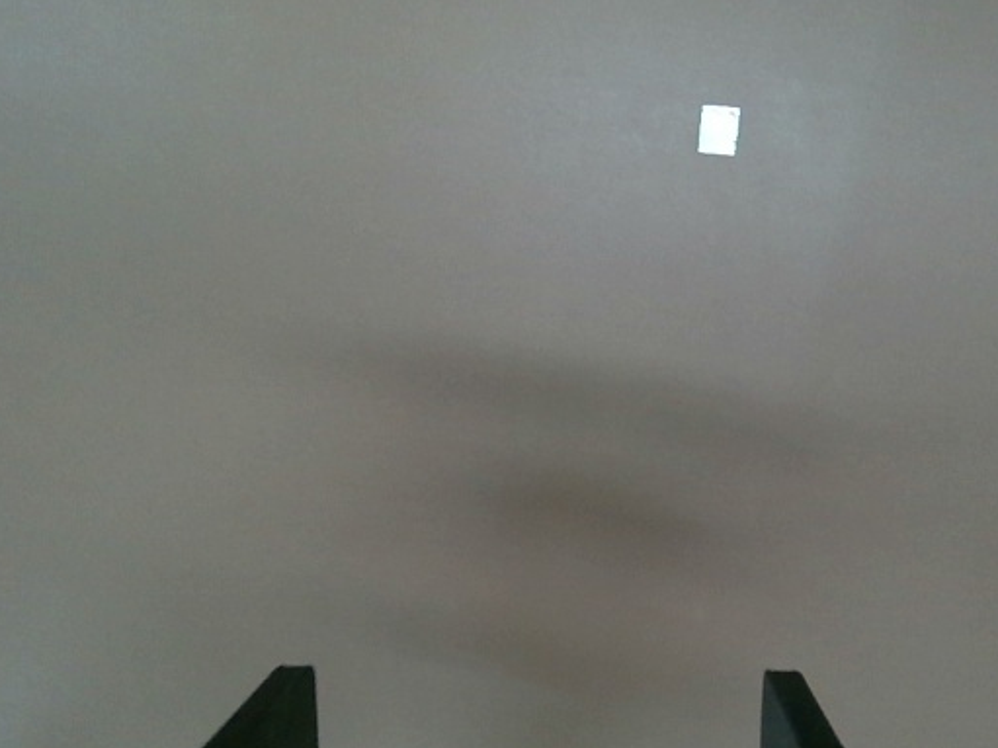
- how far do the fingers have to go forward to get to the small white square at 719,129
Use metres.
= 0.352
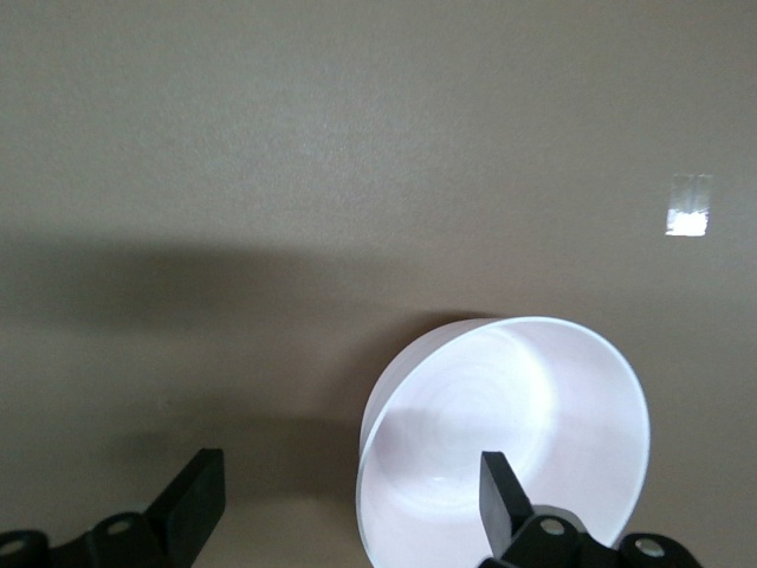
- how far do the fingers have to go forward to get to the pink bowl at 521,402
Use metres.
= 0.046
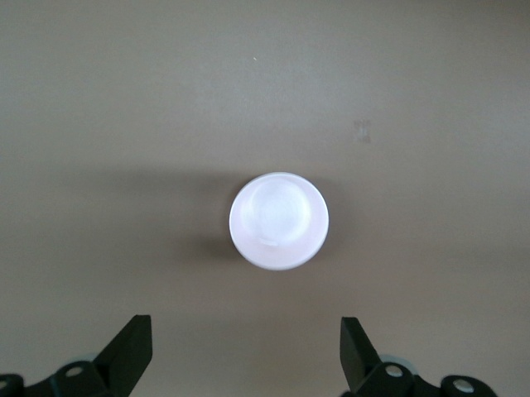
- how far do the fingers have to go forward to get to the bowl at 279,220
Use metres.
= 0.266
